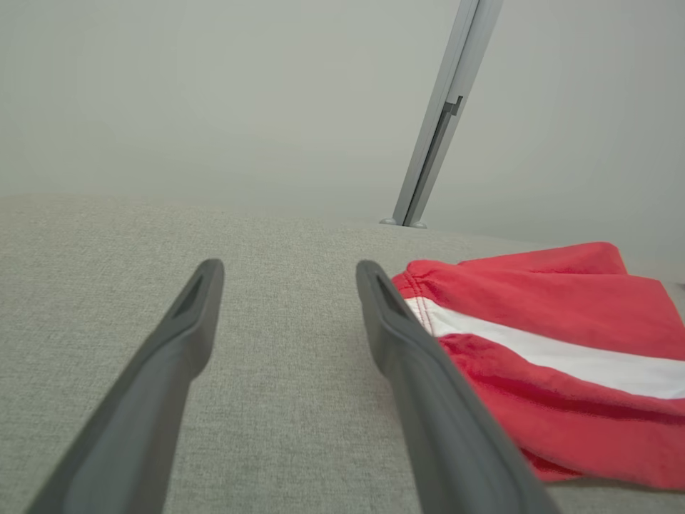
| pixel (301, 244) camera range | 14.4 inches |
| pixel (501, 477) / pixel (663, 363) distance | 10.5 inches |
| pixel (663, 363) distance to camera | 9.6 inches |
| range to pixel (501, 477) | 2.2 inches |
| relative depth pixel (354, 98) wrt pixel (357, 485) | 17.9 inches |
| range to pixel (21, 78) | 21.2 inches |
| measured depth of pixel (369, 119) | 26.0 inches |
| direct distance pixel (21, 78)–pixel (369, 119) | 25.3 inches |
